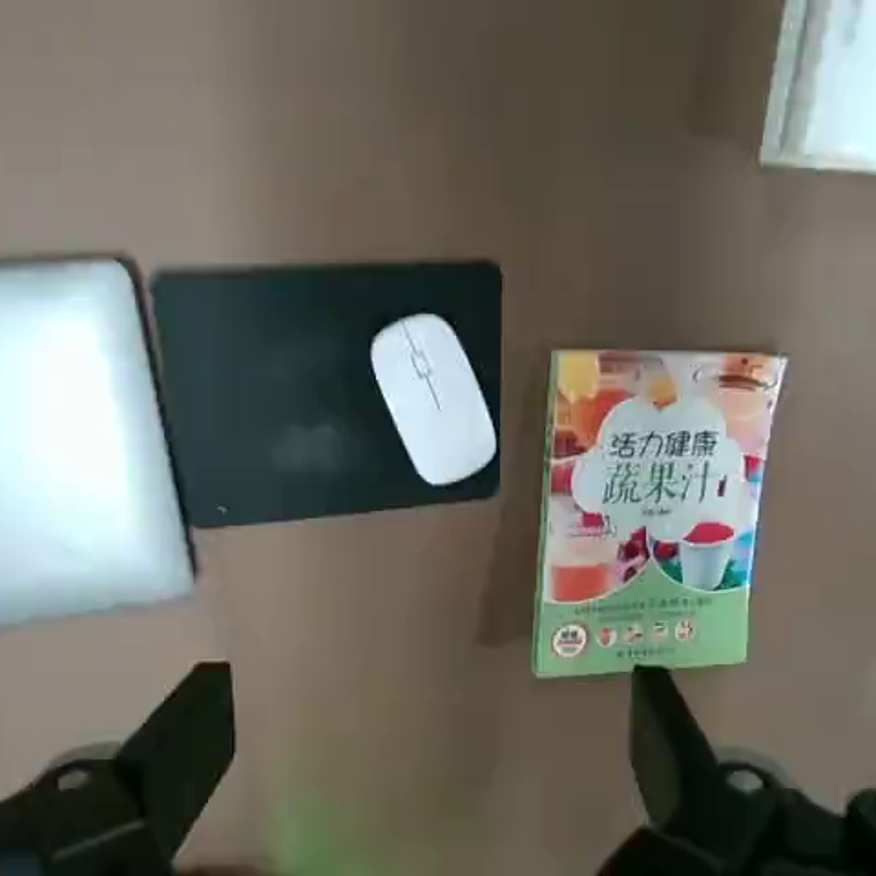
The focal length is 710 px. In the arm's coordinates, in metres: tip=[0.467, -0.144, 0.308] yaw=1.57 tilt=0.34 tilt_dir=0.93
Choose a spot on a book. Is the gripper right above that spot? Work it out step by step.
Book: at (656, 448)
Spot straight below the gripper: (330, 376)
Error right in the image ≈ 0.224 m
Error up in the image ≈ -0.066 m
Image right, in the arm's axes = (cos(yaw), sin(yaw)) = (cos(1.57), sin(1.57)) = (0.001, 1.000)
Image up, in the arm's axes = (-sin(yaw), cos(yaw)) = (-1.000, 0.001)
Move = error right · image right + error up · image up = 0.224 · (0.001, 1.000) + (-0.066) · (-1.000, 0.001) = (0.066, 0.224) m
New position = tip + move = (0.467, -0.144) + (0.066, 0.224) = (0.533, 0.080) m
Length of the move = √(0.066² + 0.224²) = 0.234 m
Lined up (within 0.02 m)? 0.234 ≥ 0.02, so no
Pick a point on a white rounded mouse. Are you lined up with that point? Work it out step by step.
White rounded mouse: at (427, 384)
Spot straight below the gripper: (330, 376)
Error right in the image ≈ 0.058 m
Error up in the image ≈ -0.005 m
Image right, in the arm's axes = (cos(yaw), sin(yaw)) = (cos(1.57), sin(1.57)) = (0.001, 1.000)
Image up, in the arm's axes = (-sin(yaw), cos(yaw)) = (-1.000, 0.001)
Move = error right · image right + error up · image up = 0.058 · (0.001, 1.000) + (-0.005) · (-1.000, 0.001) = (0.005, 0.058) m
New position = tip + move = (0.467, -0.144) + (0.005, 0.058) = (0.472, -0.086) m
Length of the move = √(0.005² + 0.058²) = 0.058 m
Lined up (within 0.02 m)? 0.058 ≥ 0.02, so no
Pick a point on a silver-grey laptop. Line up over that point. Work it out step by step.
Silver-grey laptop: at (35, 506)
Spot straight below the gripper: (330, 376)
Error right in the image ≈ -0.176 m
Error up in the image ≈ -0.064 m
Image right, in the arm's axes = (cos(yaw), sin(yaw)) = (cos(1.57), sin(1.57)) = (0.001, 1.000)
Image up, in the arm's axes = (-sin(yaw), cos(yaw)) = (-1.000, 0.001)
Move = error right · image right + error up · image up = -0.176 · (0.001, 1.000) + (-0.064) · (-1.000, 0.001) = (0.064, -0.176) m
New position = tip + move = (0.467, -0.144) + (0.064, -0.176) = (0.531, -0.320) m
Length of the move = √(0.064² + (-0.176)²) = 0.187 m
Lined up before moving (within 0.02 m)? 0.187 ≥ 0.02, so no
